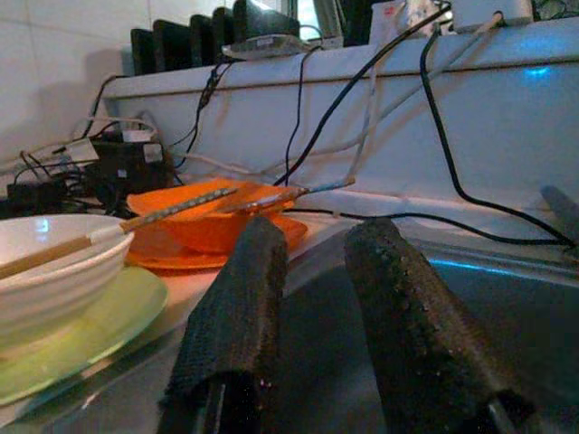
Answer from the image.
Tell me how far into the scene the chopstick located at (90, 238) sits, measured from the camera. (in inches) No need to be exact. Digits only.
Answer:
10
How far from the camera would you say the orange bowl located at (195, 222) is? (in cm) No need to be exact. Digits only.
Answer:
35
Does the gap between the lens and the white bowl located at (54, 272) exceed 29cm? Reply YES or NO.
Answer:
NO
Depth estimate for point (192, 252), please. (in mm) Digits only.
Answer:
410
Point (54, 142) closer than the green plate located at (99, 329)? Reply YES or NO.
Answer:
NO
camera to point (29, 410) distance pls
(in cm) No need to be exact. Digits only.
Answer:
20
